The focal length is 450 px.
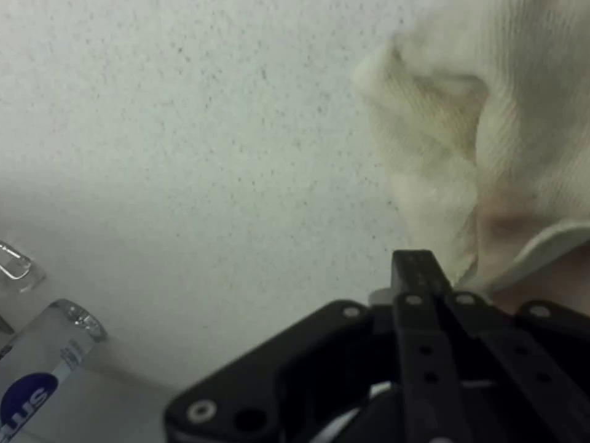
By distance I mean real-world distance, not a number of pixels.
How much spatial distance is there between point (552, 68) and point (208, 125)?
0.184 m

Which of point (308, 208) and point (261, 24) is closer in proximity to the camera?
point (261, 24)

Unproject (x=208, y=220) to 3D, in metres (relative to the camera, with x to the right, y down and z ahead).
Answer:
(-0.063, -0.001, 0.333)

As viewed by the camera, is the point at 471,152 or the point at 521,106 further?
the point at 471,152

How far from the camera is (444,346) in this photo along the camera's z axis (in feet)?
0.319

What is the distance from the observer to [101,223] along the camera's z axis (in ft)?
1.334

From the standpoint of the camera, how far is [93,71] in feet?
0.946

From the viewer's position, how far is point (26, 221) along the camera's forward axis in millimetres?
471

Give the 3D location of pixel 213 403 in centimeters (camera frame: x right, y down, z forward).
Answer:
(-1.6, 3.6, 9.0)

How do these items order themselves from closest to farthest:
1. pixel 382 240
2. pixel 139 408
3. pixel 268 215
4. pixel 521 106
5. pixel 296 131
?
pixel 521 106 < pixel 296 131 < pixel 382 240 < pixel 268 215 < pixel 139 408

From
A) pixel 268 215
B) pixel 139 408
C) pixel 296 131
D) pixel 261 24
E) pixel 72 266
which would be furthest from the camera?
pixel 139 408

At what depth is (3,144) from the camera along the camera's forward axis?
395mm

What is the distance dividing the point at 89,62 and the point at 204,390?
25.5 cm

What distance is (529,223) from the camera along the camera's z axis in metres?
0.194

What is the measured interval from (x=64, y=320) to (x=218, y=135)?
40.0 centimetres

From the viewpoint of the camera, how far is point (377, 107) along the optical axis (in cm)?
20.0

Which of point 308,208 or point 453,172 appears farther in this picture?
point 308,208

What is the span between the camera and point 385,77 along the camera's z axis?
0.186m

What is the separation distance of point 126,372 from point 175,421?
2.051 ft

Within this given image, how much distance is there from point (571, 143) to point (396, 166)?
7.3 cm

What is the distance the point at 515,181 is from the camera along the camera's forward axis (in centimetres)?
18.2

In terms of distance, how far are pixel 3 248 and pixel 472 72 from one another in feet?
1.792

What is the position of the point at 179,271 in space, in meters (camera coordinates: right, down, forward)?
(-0.100, 0.044, 0.402)
